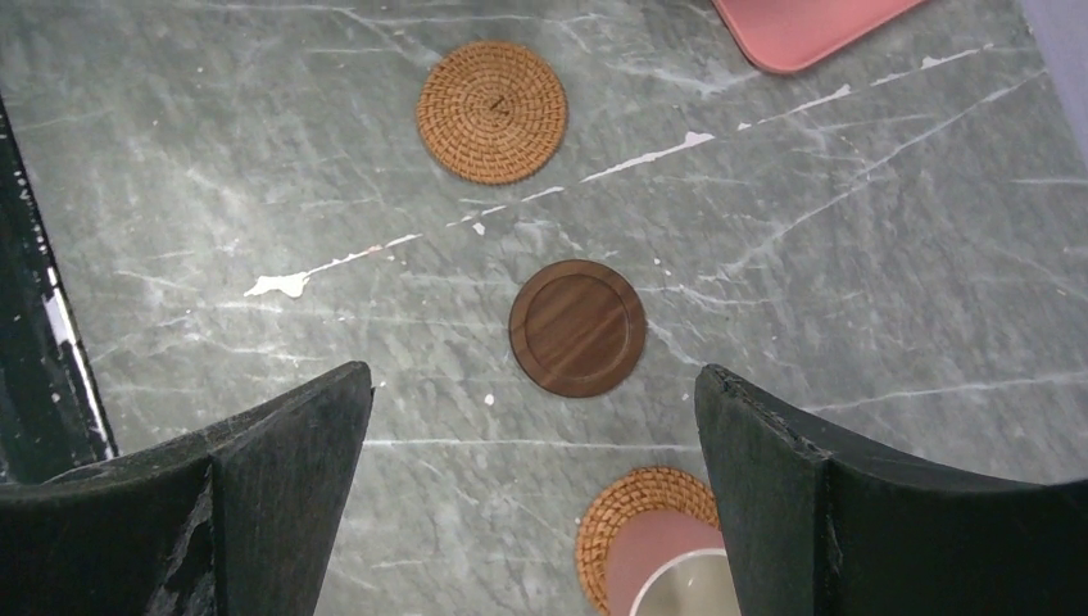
Do you know how wide the woven coaster near (493, 99) is in centimeters? Just the number.
9.8
Find the depth of the dark brown coaster near (576, 313). I need it in centimeters. Just the number.
36.7
The dark brown coaster near (576, 313) is how far from the pink cup near (666, 565) in centimeters? Just the number.
16.3
How wide does the dark brown coaster near (576, 313) measure in centimeters? Just the number.
9.0
Please compare the woven coaster near (493, 99) and the pink cup near (666, 565) and say which is nearer to the camera.
pink cup
